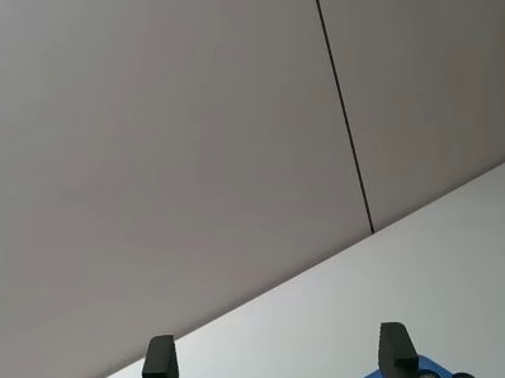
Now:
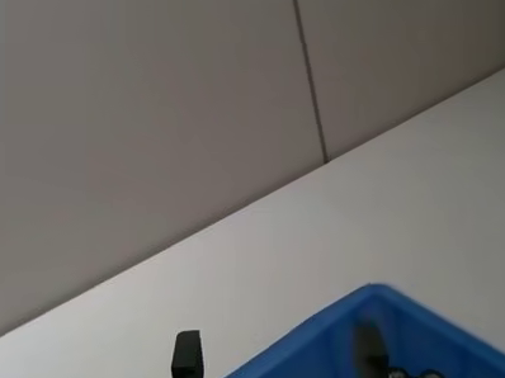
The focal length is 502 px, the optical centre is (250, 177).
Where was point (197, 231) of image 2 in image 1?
[247, 300]
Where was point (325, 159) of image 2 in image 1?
[371, 229]
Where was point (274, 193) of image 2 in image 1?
[321, 263]
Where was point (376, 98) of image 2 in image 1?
[419, 170]
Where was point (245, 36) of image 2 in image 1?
[291, 118]
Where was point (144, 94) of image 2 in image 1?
[199, 174]
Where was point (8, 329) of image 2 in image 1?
out of view
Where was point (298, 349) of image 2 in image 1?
out of view
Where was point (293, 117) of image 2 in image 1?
[338, 191]
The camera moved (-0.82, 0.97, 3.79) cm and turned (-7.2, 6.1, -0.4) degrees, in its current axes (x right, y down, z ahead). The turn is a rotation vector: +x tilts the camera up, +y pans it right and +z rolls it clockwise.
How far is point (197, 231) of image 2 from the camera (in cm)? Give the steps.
Match in image 1: (247, 300)
Lens distortion: small
Without the rotation = (247, 300) rotated by (7.2, -6.1, 0.4) degrees = (193, 235)
Disparity in x = 193 - 197 = -4 px, too small to triangulate
Depth ≈ 54.7 cm
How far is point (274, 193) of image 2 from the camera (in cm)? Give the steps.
Match in image 1: (321, 263)
Lens distortion: small
Without the rotation = (321, 263) rotated by (7.2, -6.1, 0.4) degrees = (266, 199)
Disparity in x = 266 - 274 = -8 px, too small to triangulate
Depth ≈ 58.9 cm
